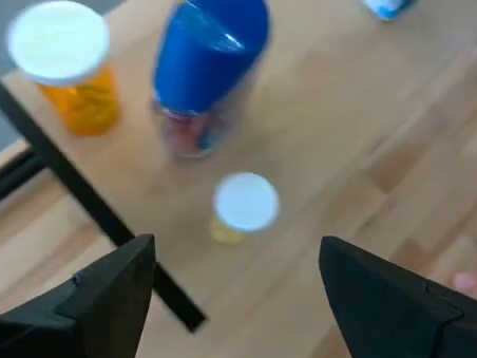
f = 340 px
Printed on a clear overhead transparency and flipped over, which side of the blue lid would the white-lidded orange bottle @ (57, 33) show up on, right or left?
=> right
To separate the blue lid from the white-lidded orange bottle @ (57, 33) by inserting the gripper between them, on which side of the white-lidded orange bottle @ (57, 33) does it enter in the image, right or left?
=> right
